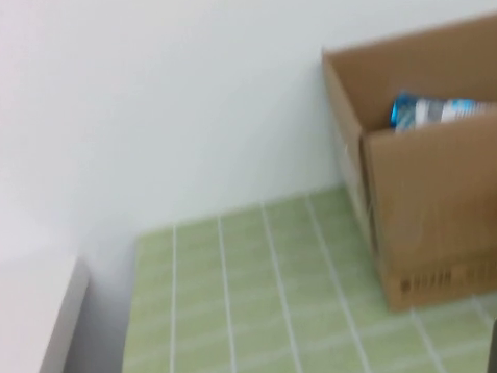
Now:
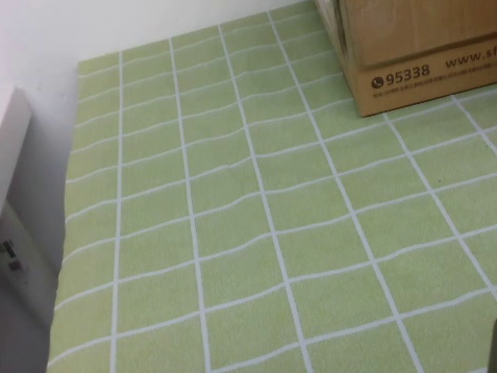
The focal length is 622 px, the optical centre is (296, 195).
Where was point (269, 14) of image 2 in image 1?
[308, 198]
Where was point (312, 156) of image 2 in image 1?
[347, 351]
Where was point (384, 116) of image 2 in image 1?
[412, 310]
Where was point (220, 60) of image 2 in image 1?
[263, 242]
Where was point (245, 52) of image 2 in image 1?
[285, 235]
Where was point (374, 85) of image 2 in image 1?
[403, 288]
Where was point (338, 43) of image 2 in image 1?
[370, 249]
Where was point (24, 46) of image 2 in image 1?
[90, 223]
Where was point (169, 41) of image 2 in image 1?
[218, 217]
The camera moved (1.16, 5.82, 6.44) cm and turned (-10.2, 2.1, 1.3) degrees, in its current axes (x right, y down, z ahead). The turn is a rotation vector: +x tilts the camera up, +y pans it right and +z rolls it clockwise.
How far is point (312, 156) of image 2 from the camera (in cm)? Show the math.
Match in image 1: (347, 351)
Lens distortion: small
Without the rotation = (347, 351) rotated by (10.2, -2.1, -1.3) degrees = (325, 236)
Shift in y = 236 − 156 = 80 px
Pixels from centre = 236 − 195 = 41 px
Depth = (focal length × move down − pixels from centre × move ahead) / shift = (622 × 5.82 − 41 × 6.44) / 80 = (3620.04 − 264.04) / 80 = 3356 / 80 = 42.0 cm
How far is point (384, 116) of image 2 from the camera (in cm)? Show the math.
Match in image 1: (412, 310)
Lens distortion: small
Without the rotation = (412, 310) rotated by (10.2, -2.1, -1.3) degrees = (388, 195)
Shift in y = 195 − 116 = 79 px
Pixels from centre = 195 − 195 = 0 px
Depth = (focal length × move down − pixels from centre × move ahead) / shift = (622 × 5.82 − 0 × 6.44) / 79 = (3620.04 − 0) / 79 = 3620.04 / 79 = 45.8 cm
